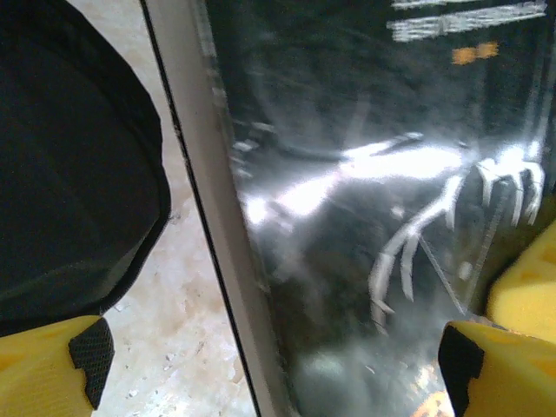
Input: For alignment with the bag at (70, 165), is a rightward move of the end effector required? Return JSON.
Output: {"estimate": false}
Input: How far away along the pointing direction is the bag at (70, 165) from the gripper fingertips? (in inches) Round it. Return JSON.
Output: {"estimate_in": 6}
